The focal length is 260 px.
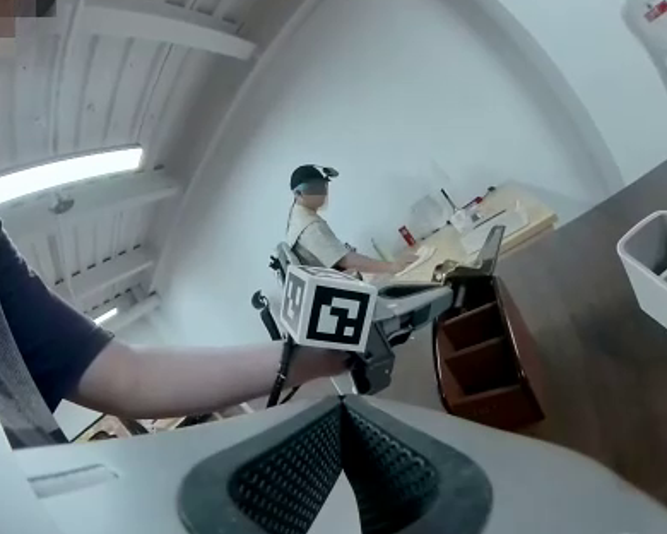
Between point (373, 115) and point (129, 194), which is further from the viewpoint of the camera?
point (129, 194)

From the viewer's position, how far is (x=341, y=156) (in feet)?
5.889

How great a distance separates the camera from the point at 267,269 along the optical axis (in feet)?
8.421

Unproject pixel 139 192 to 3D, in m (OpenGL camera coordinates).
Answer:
(-1.929, 0.739, -2.198)

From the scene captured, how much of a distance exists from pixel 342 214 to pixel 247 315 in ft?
6.049

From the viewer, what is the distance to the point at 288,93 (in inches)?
69.29

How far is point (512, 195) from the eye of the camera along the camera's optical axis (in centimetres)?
104.6

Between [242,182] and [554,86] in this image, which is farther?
[242,182]

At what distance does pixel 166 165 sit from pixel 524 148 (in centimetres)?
328.3

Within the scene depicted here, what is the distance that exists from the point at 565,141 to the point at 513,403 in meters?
1.723

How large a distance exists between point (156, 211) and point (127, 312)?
2018 mm

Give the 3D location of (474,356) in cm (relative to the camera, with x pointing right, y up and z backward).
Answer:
(16.4, -10.5, -26.8)

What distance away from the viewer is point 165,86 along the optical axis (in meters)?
1.679

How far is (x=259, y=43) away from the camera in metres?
1.591

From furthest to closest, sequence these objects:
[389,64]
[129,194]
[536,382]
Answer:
[129,194] > [389,64] > [536,382]

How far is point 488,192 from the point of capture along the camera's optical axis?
56.01 inches

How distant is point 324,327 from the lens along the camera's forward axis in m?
0.230

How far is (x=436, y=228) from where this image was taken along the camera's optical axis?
1.575m

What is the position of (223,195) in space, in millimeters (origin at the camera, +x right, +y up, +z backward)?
(-1109, 712, -2454)

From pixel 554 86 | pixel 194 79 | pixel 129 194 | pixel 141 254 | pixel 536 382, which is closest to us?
pixel 536 382

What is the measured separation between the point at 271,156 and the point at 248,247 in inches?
37.36

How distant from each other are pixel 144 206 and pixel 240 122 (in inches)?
71.12

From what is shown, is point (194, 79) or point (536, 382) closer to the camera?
point (536, 382)
